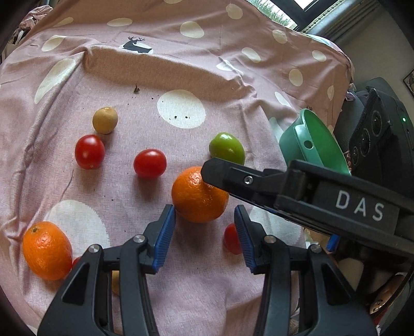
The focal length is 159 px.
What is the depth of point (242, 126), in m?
0.21
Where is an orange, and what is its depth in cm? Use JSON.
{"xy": [199, 195], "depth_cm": 11.3}
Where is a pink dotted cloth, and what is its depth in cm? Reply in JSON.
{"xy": [129, 85], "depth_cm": 17.0}
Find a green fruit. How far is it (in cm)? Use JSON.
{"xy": [227, 148], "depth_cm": 16.3}
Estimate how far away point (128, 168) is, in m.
0.13
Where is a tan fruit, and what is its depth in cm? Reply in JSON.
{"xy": [105, 120], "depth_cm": 11.9}
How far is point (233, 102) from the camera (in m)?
0.23
